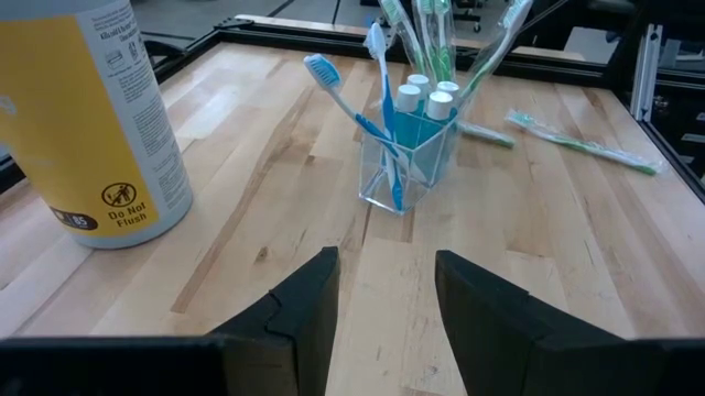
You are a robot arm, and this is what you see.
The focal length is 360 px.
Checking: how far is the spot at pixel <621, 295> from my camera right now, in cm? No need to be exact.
approx. 30 centimeters
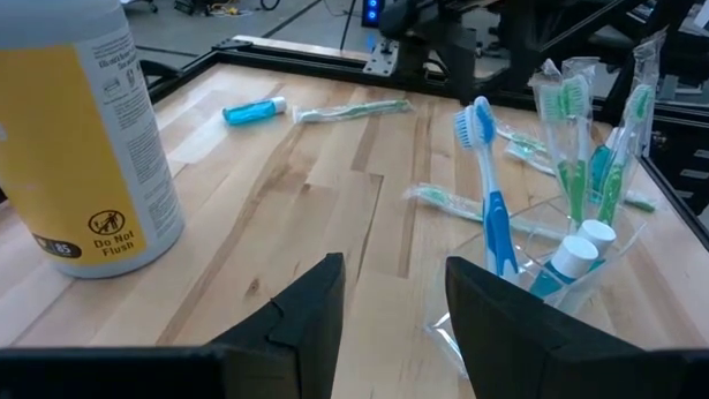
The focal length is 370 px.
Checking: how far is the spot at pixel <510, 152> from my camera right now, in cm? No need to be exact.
approx. 52 centimeters
